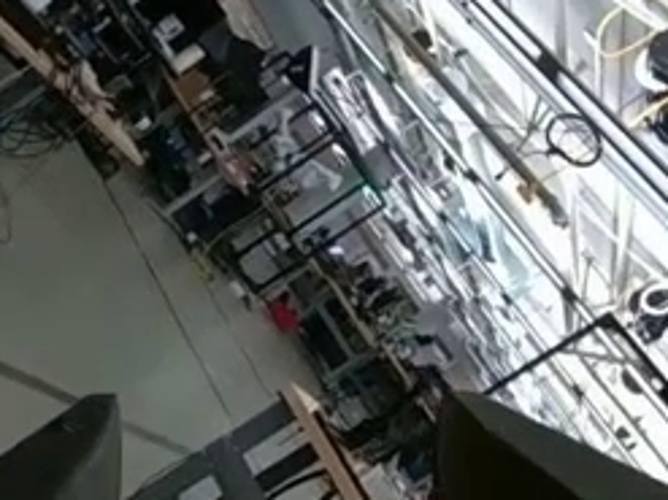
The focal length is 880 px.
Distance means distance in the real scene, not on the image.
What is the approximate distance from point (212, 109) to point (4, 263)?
2.039 m

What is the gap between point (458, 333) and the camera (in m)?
5.284

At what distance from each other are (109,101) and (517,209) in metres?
2.957

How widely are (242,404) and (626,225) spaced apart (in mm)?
2361

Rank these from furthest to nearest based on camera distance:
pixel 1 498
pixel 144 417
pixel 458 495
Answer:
pixel 144 417, pixel 458 495, pixel 1 498

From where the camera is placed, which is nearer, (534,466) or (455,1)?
(534,466)

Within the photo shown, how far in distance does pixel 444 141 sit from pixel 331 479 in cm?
317.9

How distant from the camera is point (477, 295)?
530.8 centimetres

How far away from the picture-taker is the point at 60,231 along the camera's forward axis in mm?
4429

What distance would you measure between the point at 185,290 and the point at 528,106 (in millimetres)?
2299

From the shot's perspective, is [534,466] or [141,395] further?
[141,395]

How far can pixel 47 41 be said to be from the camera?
270.8 cm

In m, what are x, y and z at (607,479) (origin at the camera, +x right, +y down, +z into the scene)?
(0.024, 0.021, 0.083)

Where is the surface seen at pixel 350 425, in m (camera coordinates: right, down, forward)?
(0.044, 0.607, 3.045)

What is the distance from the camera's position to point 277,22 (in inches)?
215.80

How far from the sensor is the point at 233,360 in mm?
5237

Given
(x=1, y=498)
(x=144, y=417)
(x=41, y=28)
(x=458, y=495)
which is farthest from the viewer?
(x=144, y=417)

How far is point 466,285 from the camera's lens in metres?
5.330

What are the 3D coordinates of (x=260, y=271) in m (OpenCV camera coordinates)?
(-0.462, 0.134, 5.336)

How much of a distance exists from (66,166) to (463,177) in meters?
2.398

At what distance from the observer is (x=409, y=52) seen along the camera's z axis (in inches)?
217.81

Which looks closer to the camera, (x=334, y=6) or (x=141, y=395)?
(x=141, y=395)

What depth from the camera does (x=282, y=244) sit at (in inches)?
211.76
